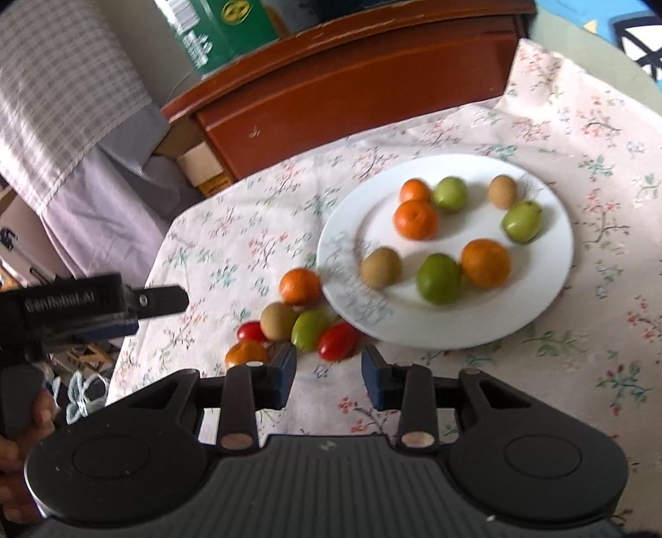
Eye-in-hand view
> Judging by the image, how wide do you think the red tomato located at (339, 342) is? Give it in centimeters. Digits only.
2.3
> How much distance separates the camera from the red tomato located at (339, 342)? Give it in centimeters. Digits only.
19.9
> How far do you reckon the white plate located at (394, 314) is from the green fruit located at (437, 279)? Give it in centimeters. Digits only.
3.8
